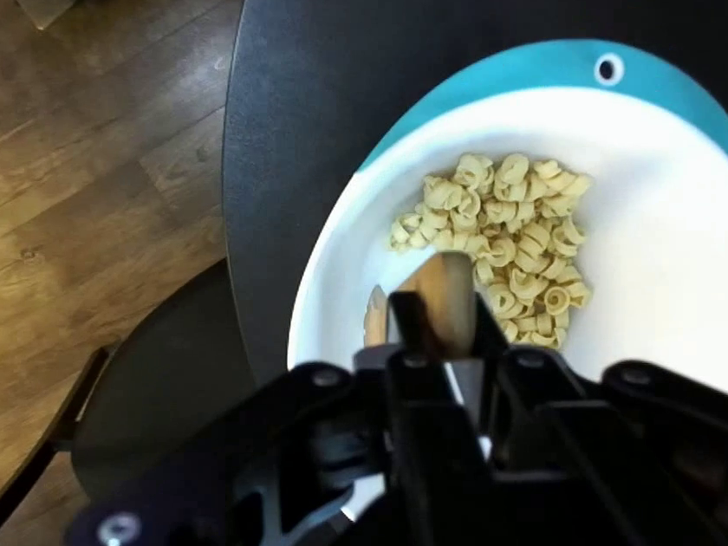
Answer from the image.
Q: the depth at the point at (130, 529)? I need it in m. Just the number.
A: 0.083
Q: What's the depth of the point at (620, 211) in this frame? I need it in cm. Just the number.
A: 43.4
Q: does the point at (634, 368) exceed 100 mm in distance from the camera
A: Yes.
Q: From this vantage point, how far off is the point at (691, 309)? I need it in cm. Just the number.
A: 41.6
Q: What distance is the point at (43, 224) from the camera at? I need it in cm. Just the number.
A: 117.9
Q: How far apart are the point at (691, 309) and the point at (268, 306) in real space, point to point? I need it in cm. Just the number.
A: 29.4
